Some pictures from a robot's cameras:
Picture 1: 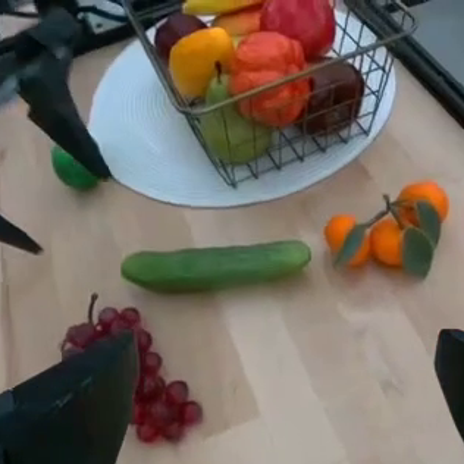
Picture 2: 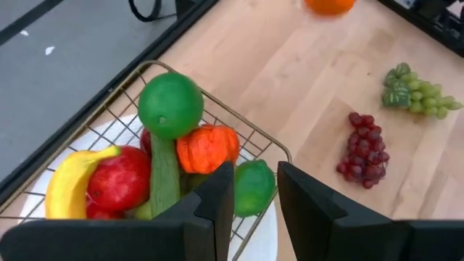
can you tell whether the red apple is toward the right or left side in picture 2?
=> left
